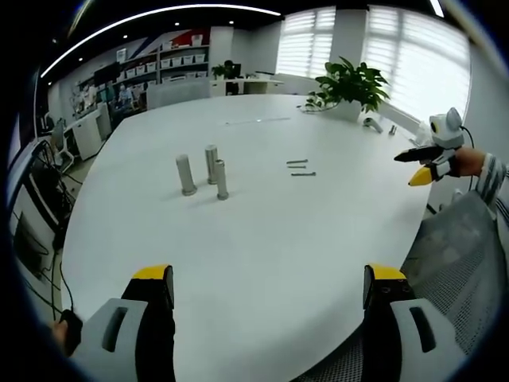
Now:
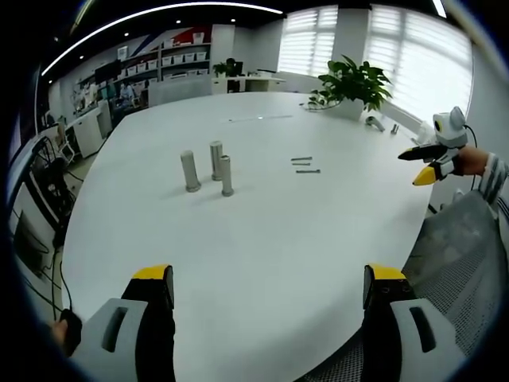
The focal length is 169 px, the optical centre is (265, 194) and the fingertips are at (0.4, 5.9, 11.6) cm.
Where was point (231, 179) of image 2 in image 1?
[226, 182]
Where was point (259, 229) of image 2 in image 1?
[254, 232]
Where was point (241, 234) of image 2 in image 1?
[236, 237]
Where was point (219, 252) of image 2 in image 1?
[214, 255]
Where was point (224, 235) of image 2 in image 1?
[219, 237]
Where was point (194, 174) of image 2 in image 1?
[190, 178]
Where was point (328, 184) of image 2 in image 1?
[324, 186]
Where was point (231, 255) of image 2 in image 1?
[226, 257]
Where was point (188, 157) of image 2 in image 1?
[183, 162]
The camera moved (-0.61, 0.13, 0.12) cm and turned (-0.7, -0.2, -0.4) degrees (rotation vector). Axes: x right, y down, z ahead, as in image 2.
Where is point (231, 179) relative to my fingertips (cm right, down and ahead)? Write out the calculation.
Same point in image 1: (226, 182)
Lens distortion: small
Corrected for the turn = (226, 182) rotated by (0.7, 0.2, 0.4) degrees = (227, 180)
Parallax in x = 227 - 231 = -4 px, too small to triangulate
Depth by eye ≈ 24.4 cm
Right of the camera ≈ -5.0 cm
Down from the camera ≈ -2.3 cm
From the fingertips = (right, down, depth) - fingertips = (-5.0, -2.3, 24.4) - (0.4, 5.9, 11.6) = (-5.4, -8.2, 12.8) cm
Would the fingertips close on that exact spot? no
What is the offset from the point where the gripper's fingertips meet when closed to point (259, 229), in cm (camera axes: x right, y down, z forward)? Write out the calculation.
Same point in image 1: (254, 232)
Lens distortion: small
Corrected for the turn = (254, 232) rotated by (0.7, 0.2, 0.4) degrees = (254, 230)
Parallax in x = 254 - 259 = -5 px, too small to triangulate
Depth by eye ≈ 21.5 cm
Right of the camera = (x - centre x) · depth / focal length = (259 - 265) · 21.5 / 169 = -0.8 cm
Down from the camera = (y - centre y) · depth / focal length = (229 - 194) · 21.5 / 169 = 4.5 cm
From the fingertips = (right, down, depth) - fingertips = (-0.8, 4.5, 21.5) - (0.4, 5.9, 11.6) = (-1.2, -1.4, 9.9) cm
Would the fingertips close on that exact spot? no
